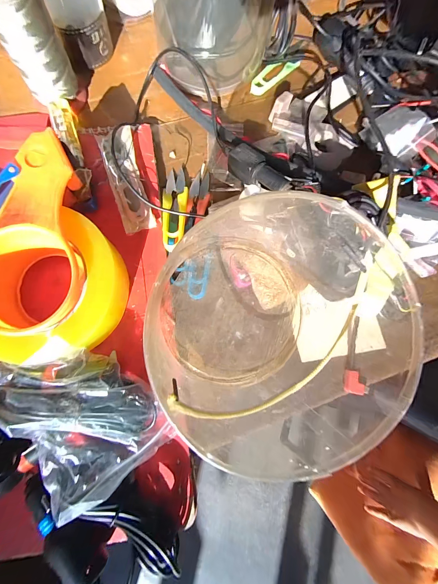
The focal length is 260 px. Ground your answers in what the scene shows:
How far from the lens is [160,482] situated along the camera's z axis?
0.212 m

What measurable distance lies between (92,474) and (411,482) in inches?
23.80

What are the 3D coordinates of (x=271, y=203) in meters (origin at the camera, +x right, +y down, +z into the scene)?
(0.045, -0.079, 0.240)

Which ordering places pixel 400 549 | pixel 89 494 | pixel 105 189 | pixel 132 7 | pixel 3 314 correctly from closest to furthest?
1. pixel 89 494
2. pixel 3 314
3. pixel 105 189
4. pixel 132 7
5. pixel 400 549

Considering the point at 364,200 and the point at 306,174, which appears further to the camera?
the point at 306,174

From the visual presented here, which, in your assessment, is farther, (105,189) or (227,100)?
(227,100)

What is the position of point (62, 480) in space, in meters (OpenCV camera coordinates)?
(-0.112, 0.133, 0.171)

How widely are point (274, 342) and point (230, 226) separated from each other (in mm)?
114

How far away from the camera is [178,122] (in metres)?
0.286

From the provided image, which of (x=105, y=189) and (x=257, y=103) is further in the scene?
(x=257, y=103)

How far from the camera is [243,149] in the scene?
9.67 inches

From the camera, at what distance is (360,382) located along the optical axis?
0.245 m

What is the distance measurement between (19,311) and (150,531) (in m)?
0.200

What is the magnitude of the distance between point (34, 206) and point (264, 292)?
0.198m

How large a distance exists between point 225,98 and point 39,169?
0.222 m

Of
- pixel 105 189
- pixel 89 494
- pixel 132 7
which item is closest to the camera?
pixel 89 494

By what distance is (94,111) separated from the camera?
0.278m

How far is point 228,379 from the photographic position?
0.766 feet

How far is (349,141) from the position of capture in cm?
28.5

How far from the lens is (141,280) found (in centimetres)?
23.7

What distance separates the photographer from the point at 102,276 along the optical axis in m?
0.192

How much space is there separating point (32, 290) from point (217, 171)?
0.220 metres

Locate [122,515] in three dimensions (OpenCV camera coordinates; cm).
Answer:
(-7.2, 16.3, 18.1)
